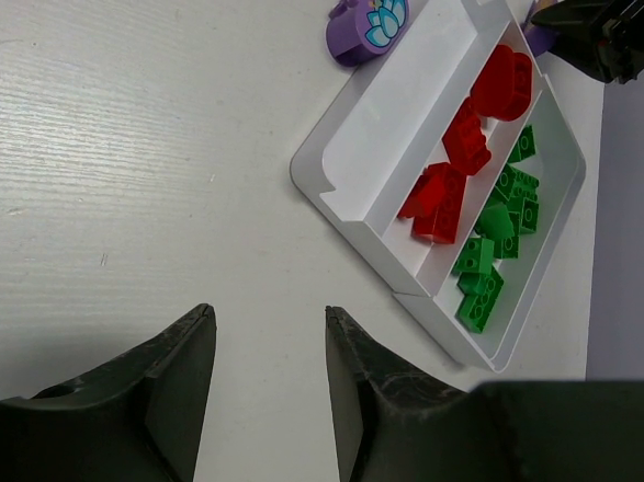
Q: Suppose the gripper picks items starting from the bottom of the frame and working up. Which of the red lego at 428,192 or the small purple lego at 364,27 does it pick first?
A: The red lego
Q: After a pan to centre the red lego at 428,192 that goes twice as far as needed, on which side of centre does the red lego at 428,192 end up, left or right?
A: Left
Q: If fog creeps into the image from the bottom edge, which of the small purple lego at 364,27 or the red lego at 428,192 is swallowed first?
A: The red lego
